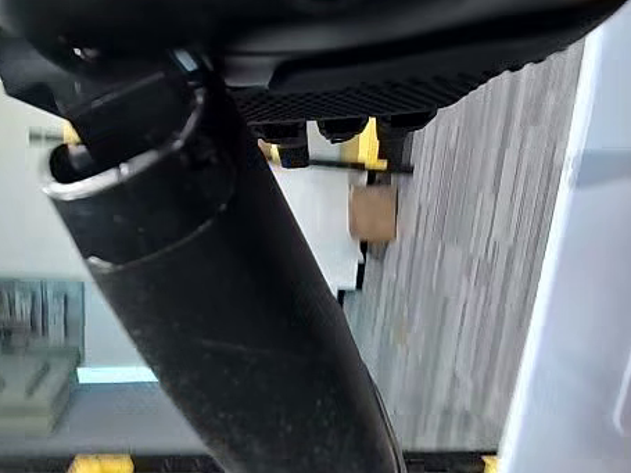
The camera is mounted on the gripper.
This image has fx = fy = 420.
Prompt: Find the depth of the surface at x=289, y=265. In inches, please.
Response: 3 in

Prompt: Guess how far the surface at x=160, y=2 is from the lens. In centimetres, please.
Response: 5 cm

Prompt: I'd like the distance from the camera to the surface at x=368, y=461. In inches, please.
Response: 4 in

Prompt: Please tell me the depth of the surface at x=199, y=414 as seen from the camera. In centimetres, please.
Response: 7 cm

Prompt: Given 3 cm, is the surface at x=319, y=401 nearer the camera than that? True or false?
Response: false

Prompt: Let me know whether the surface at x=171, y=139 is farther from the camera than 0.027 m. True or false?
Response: true

